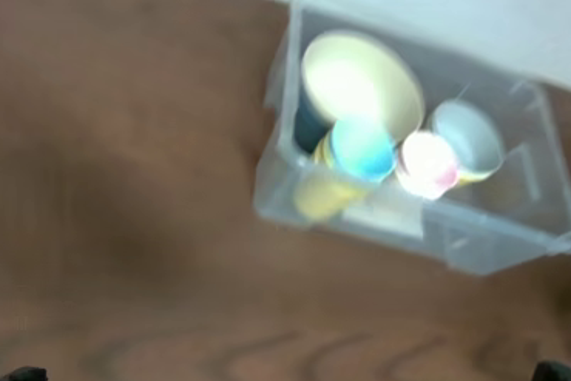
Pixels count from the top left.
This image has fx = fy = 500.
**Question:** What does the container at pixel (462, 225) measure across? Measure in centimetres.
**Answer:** About 27.1 centimetres

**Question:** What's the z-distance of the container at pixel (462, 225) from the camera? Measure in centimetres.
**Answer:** About 55.1 centimetres

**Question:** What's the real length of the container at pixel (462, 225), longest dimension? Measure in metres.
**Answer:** About 0.390 metres

